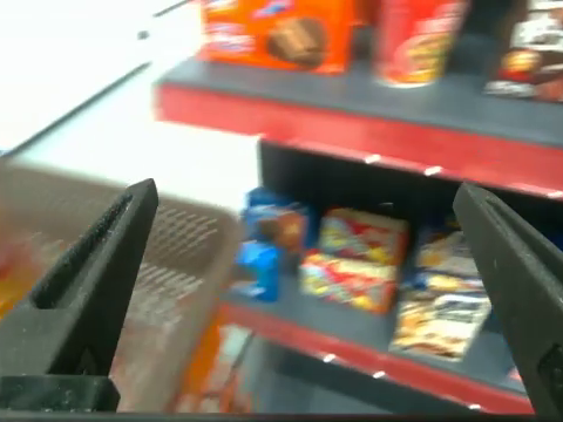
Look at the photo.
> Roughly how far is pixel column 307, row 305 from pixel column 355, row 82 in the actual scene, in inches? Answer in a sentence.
The vector from pixel column 307, row 305 to pixel column 355, row 82 has a length of 15.4 inches.
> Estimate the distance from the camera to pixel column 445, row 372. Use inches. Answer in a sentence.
The image puts pixel column 445, row 372 at a depth of 22.8 inches.
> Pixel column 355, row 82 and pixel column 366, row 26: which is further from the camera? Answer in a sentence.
Given pixel column 355, row 82 and pixel column 366, row 26, the farther one from the lens is pixel column 366, row 26.
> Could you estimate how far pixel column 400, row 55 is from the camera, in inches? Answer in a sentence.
The estimated depth of pixel column 400, row 55 from the camera is 15.6 inches.
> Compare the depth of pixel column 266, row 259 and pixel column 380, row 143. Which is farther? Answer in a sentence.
Between pixel column 380, row 143 and pixel column 266, row 259, the one that lies farther from the camera is pixel column 266, row 259.
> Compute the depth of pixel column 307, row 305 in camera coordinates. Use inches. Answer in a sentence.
Along the camera's viewing axis, pixel column 307, row 305 is 26.1 inches out.
